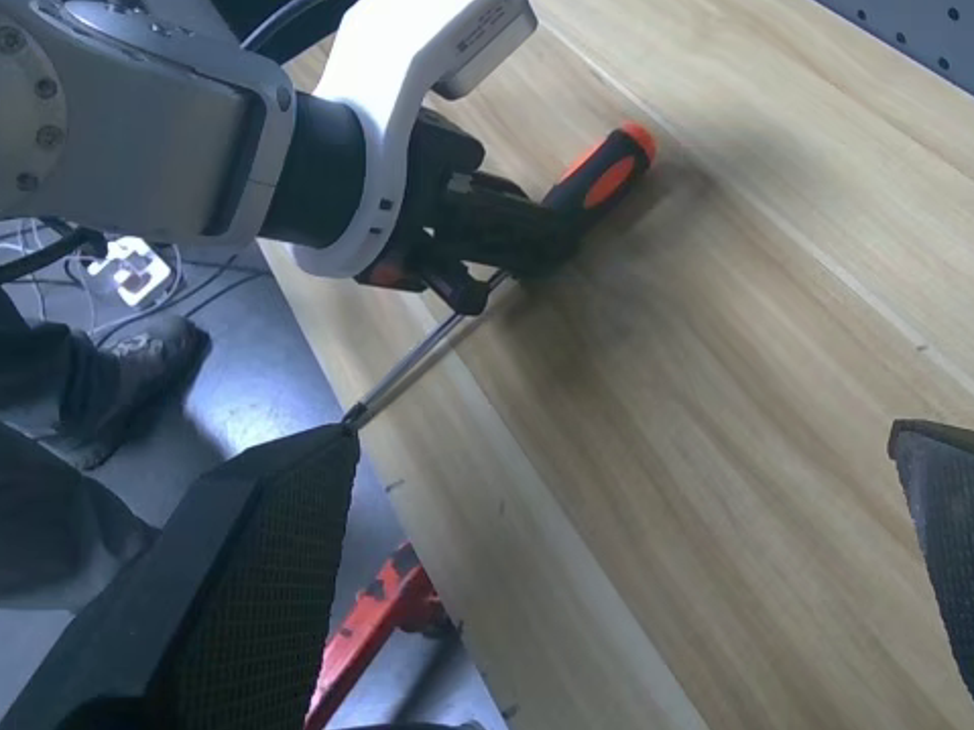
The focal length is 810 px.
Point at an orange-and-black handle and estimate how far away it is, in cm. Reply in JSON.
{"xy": [596, 184], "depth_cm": 35.2}
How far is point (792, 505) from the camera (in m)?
0.28
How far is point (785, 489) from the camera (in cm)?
28.6
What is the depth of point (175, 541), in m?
0.07
